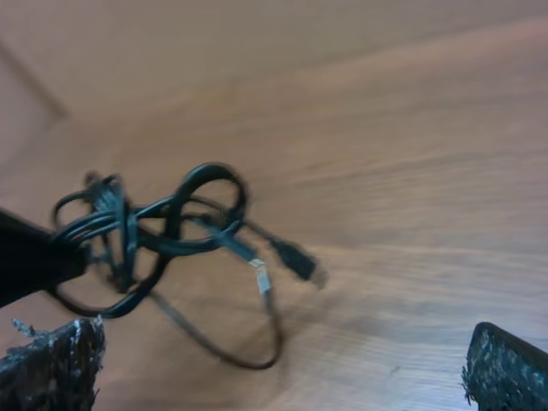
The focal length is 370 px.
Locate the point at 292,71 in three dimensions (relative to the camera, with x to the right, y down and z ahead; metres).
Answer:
(0.034, -0.235, 0.646)

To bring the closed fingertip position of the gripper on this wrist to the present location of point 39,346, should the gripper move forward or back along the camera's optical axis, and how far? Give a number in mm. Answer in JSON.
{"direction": "back", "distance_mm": 19}

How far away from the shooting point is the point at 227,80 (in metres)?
0.733

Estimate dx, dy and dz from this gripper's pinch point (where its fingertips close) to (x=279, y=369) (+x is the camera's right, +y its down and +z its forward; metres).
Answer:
(0.001, 0.109, 0.230)

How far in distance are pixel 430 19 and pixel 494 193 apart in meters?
0.328

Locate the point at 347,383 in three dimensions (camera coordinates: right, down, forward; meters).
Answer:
(0.059, 0.142, 0.293)

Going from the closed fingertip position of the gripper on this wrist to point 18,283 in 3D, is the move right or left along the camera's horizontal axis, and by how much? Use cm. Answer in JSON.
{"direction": "left", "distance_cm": 15.1}

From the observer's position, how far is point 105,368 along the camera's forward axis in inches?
16.11

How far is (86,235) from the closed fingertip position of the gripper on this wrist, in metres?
0.183

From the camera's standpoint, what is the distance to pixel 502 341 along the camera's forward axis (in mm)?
79

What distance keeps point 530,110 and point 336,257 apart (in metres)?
0.262

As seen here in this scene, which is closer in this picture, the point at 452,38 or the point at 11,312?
the point at 452,38

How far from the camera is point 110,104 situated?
928mm

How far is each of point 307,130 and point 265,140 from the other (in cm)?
6.7

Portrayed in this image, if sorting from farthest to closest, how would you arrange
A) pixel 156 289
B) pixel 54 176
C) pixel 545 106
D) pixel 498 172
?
pixel 54 176
pixel 156 289
pixel 545 106
pixel 498 172

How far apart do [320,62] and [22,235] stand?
21.20 inches

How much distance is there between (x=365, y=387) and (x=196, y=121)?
53.5 centimetres

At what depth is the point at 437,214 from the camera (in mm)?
352

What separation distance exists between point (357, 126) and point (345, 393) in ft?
1.055

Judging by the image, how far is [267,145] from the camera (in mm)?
538

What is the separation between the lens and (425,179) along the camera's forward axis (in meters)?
0.383

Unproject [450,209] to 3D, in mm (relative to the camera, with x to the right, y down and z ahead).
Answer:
(170, 4, 348)

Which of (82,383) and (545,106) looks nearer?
(82,383)

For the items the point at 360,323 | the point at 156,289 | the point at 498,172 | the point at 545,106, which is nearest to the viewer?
the point at 360,323

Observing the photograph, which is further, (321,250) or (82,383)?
(321,250)

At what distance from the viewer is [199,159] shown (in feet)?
1.946

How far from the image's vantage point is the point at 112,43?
781 millimetres
